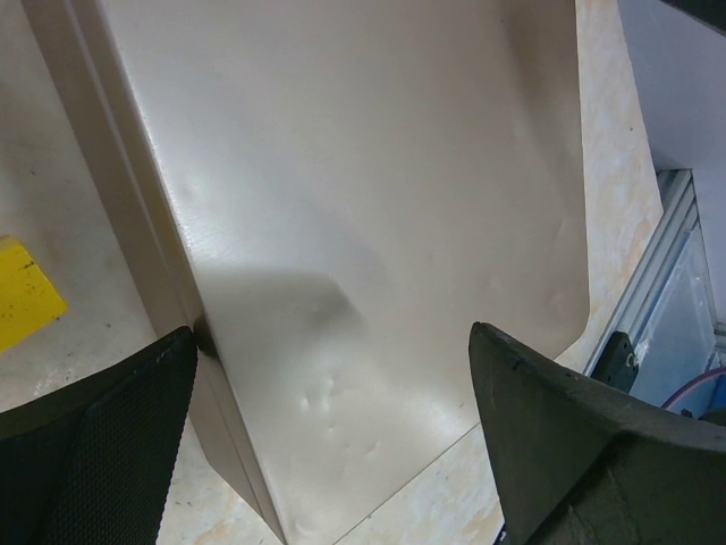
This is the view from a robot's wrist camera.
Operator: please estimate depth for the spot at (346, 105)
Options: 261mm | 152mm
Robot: 152mm
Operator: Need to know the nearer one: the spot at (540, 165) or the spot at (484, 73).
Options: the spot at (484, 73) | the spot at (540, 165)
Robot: the spot at (484, 73)
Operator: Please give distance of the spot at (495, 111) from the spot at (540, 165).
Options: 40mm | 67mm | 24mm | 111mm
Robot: 40mm
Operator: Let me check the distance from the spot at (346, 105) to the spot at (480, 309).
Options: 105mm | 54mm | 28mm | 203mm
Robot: 105mm
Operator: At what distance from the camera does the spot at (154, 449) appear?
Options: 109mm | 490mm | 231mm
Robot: 109mm
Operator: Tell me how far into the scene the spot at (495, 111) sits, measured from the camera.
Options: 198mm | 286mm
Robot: 198mm
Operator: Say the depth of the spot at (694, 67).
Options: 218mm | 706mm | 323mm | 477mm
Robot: 477mm
